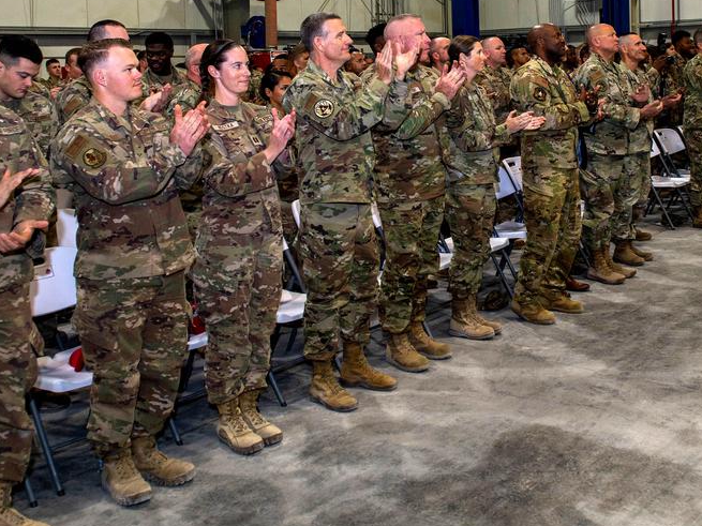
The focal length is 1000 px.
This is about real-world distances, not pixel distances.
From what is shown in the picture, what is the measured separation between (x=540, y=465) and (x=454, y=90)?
172cm

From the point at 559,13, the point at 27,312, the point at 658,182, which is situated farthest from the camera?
the point at 559,13

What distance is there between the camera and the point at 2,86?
182 inches

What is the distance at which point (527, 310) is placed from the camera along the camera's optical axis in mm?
5785

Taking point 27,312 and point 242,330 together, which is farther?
point 242,330

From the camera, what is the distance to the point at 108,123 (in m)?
3.36

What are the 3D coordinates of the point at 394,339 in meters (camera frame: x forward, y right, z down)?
(5.01, 0.22, 0.38)

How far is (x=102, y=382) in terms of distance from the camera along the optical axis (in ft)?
11.1

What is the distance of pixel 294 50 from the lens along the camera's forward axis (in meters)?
6.99

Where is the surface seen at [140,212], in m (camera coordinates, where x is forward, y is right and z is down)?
(3.33, -0.71, -0.17)

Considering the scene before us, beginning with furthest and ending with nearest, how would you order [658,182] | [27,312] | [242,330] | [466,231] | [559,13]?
[559,13] → [658,182] → [466,231] → [242,330] → [27,312]

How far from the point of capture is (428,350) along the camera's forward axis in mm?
5153

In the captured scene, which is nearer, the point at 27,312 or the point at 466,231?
the point at 27,312

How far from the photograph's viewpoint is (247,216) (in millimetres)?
3818

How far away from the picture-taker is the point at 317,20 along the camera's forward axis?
4.24 metres

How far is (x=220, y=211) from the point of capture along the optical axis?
12.5 feet

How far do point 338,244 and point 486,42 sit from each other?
287 centimetres

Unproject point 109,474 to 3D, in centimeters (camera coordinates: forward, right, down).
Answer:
(354, -86, 75)

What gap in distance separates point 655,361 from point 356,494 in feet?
6.87

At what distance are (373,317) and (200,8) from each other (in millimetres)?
7822

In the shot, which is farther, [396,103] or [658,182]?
[658,182]

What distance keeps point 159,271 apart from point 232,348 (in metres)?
0.65

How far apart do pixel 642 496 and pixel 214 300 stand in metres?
1.69
